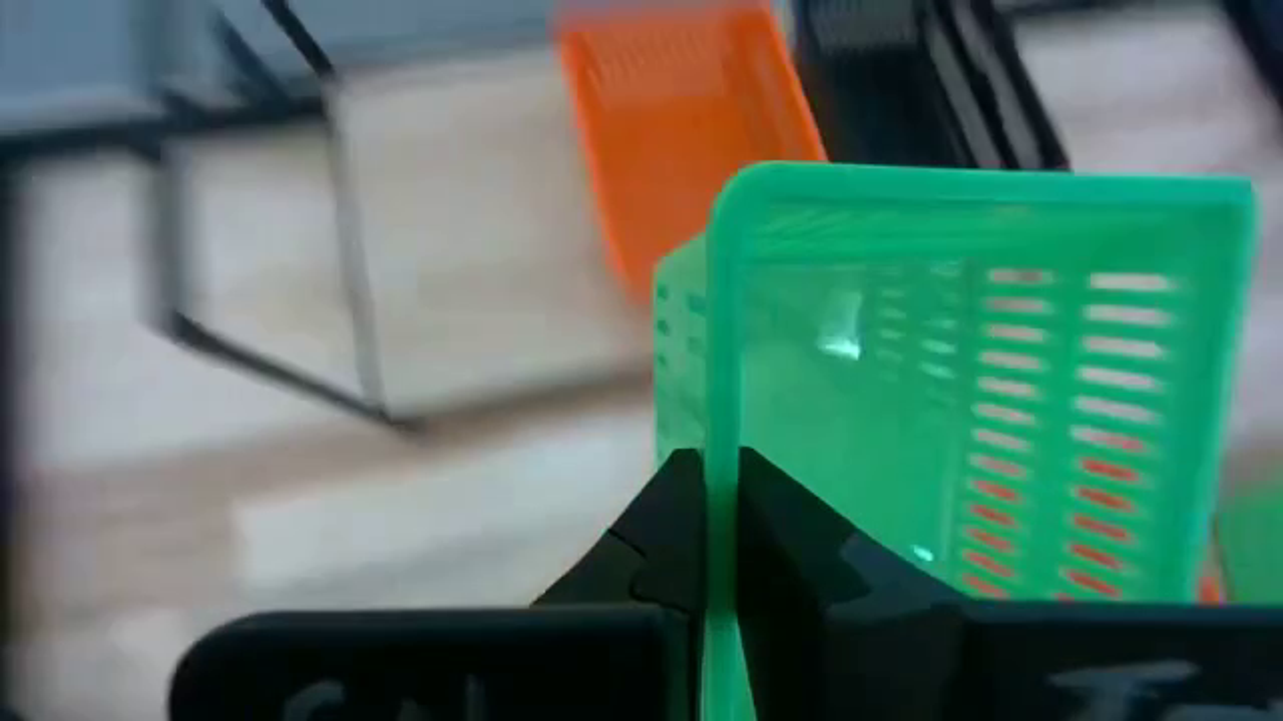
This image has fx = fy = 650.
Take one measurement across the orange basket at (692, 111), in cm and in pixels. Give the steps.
Real span ≈ 11.9 cm
Opposite edges: (588, 162), (809, 111)
Span in pixels = √((809 - 588)² + (162 - 111)²) = 227 px
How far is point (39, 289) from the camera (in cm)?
36.4
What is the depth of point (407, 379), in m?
0.321
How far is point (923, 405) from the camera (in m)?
0.173
